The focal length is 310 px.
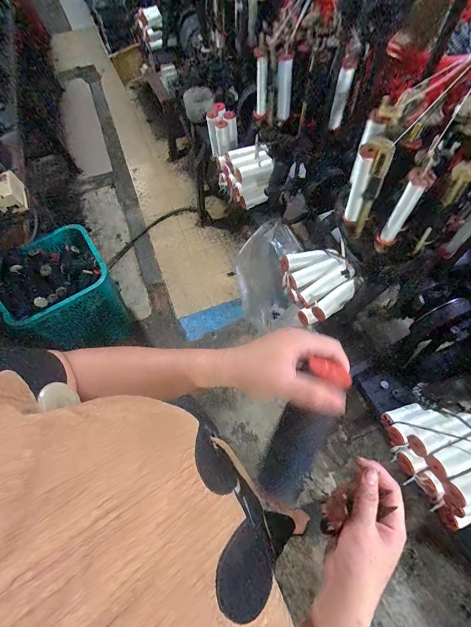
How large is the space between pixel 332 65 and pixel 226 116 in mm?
387

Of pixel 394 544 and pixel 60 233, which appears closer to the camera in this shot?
pixel 394 544

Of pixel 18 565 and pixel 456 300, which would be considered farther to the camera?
pixel 456 300

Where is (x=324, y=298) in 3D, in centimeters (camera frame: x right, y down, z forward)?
(21.4, -3.7, 74.2)

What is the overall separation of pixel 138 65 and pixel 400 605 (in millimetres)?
2600

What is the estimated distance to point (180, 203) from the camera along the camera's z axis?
6.165 ft

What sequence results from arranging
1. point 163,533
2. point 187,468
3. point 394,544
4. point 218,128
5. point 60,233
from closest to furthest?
1. point 163,533
2. point 187,468
3. point 394,544
4. point 218,128
5. point 60,233

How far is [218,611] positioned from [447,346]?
649mm

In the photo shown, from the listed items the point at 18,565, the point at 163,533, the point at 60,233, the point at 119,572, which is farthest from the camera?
the point at 60,233

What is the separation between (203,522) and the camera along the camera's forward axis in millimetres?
225

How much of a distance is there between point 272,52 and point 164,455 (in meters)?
0.87

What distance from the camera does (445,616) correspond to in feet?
3.19

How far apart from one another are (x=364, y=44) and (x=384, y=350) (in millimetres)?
682

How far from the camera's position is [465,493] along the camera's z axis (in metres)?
0.51

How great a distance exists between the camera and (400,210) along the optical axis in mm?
557

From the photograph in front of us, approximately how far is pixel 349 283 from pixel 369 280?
54 mm

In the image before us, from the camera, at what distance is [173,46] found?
1.35 meters

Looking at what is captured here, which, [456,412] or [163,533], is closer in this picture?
[163,533]

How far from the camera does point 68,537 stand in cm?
17.0

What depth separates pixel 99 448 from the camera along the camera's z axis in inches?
8.60

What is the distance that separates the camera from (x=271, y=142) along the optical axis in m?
0.89

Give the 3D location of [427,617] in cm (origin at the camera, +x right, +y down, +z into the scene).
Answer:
(61.7, 97.9, 98.6)

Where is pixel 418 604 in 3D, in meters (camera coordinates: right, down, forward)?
(0.602, 0.957, 1.006)
